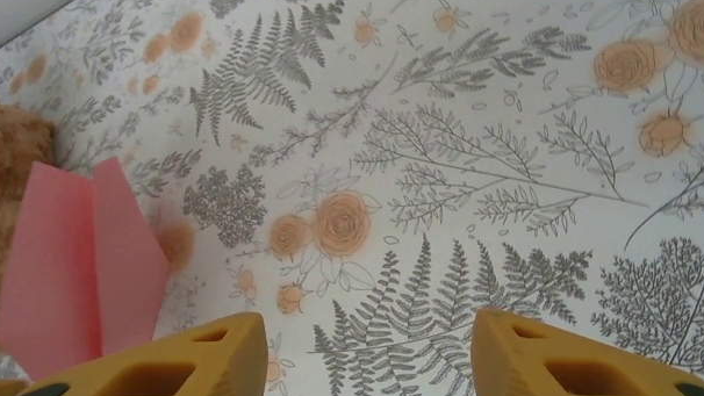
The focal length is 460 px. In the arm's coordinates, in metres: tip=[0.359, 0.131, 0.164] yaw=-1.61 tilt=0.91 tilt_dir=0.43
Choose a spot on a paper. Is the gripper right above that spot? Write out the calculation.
Paper: at (80, 296)
Where the gripper would land: (526, 326)
Error right in the image ~ -0.264 m
Error up in the image ~ 0.019 m
Image right, in the arm's axes = (cos(yaw), sin(yaw)) = (cos(-1.61), sin(-1.61)) = (-0.039, -0.999)
Image up, in the arm's axes = (-sin(yaw), cos(yaw)) = (0.999, -0.039)
Move = error right * image right + error up * image up = -0.264 * (-0.039, -0.999) + 0.019 * (0.999, -0.039) = (0.029, 0.263) m
Goal = tip + move = (0.359, 0.131) + (0.029, 0.263) = (0.388, 0.394) m
Distance to move = sqrt(0.029**2 + 0.263**2) = 0.265 m
Lined up (within 0.02 m)? 0.265 >= 0.02, so no
